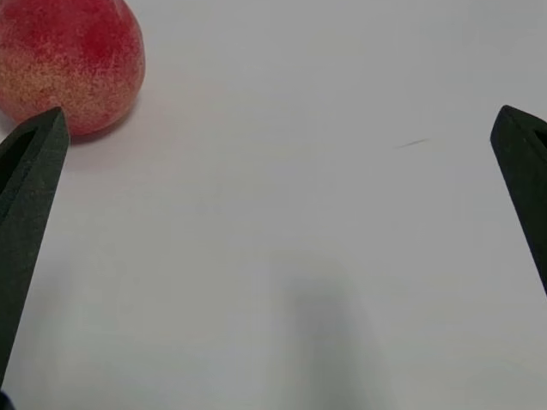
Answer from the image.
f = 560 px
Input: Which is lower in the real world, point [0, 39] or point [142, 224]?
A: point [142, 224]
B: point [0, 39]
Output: A
